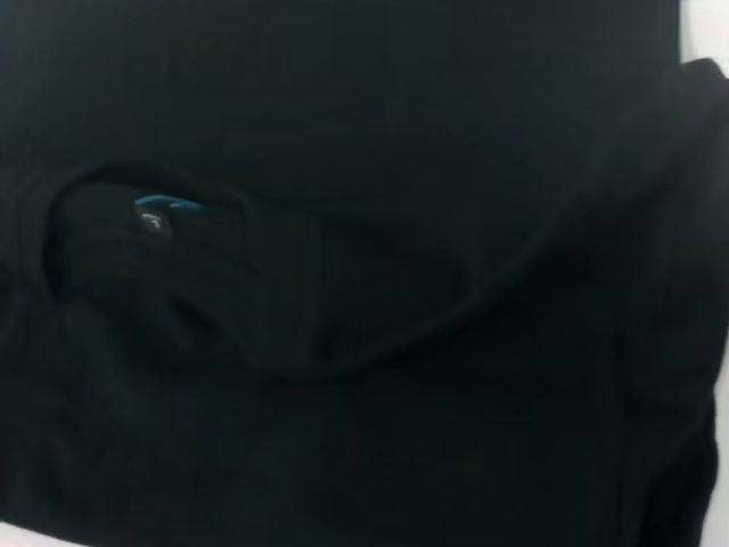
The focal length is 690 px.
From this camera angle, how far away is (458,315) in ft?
0.865

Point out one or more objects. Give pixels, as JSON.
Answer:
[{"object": "small blue label", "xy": [154, 214]}]

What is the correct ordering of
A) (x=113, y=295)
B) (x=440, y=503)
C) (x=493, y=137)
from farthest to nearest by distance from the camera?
(x=113, y=295) → (x=493, y=137) → (x=440, y=503)

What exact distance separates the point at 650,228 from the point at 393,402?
0.371ft

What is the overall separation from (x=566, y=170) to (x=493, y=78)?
2.45 inches

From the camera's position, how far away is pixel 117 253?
360 millimetres

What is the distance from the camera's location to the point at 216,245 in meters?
0.330

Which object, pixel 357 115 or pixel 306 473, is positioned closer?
pixel 306 473

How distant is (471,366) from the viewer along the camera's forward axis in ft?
0.835

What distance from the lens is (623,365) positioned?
0.765 feet

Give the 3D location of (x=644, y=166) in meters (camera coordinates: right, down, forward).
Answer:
(0.101, -0.040, 0.257)

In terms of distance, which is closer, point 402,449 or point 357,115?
point 402,449

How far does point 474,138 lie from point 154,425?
18.7 cm

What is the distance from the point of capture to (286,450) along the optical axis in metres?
0.271

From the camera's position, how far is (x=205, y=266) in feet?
1.078

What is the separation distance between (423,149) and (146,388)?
0.539ft

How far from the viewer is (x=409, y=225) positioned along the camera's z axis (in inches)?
11.49

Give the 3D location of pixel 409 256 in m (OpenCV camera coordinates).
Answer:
(0.016, -0.008, 0.285)
